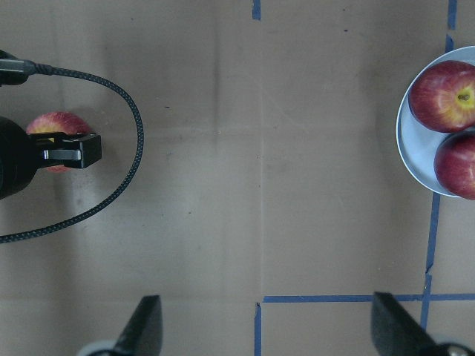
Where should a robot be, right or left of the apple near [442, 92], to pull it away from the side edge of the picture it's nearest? left
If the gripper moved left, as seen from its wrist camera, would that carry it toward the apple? no
